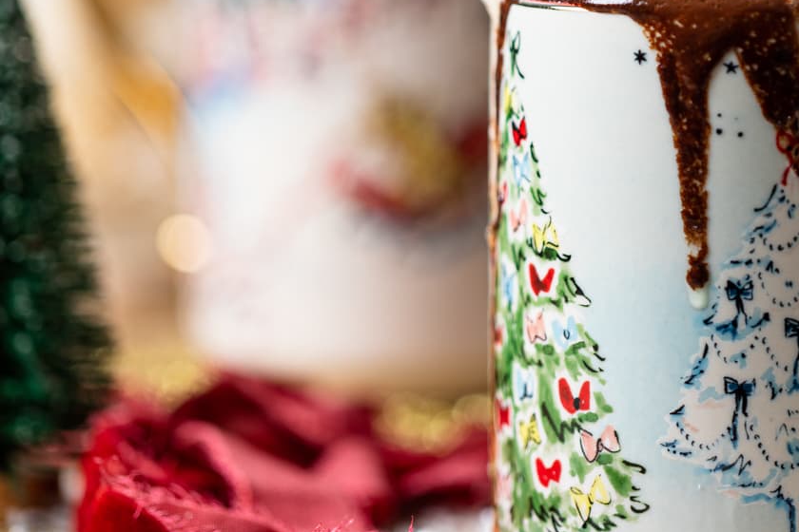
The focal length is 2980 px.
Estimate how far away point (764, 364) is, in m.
0.438
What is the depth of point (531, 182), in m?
0.455
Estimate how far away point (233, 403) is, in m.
0.542
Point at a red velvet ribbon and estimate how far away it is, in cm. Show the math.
Position in the image: (263, 514)
Endpoints: (77, 510), (481, 500)
Span in pixels = √((481 − 77)² + (510 − 500)²) = 404 px
Real span ≈ 6.4 cm
Depth = focal length × real span / span in pixels = 2980 × 6.4 / 404 = 47.2 cm
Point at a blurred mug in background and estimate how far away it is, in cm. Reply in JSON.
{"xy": [353, 78], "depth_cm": 59.8}
